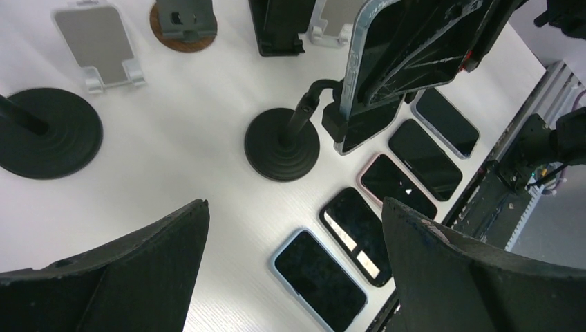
Which side of the frame should the arm head for if it wants to touch the pole stand at (45,155): left or right?

left

Would the test x > width / 2 evaluate to true for the pole stand at (45,155)?

no

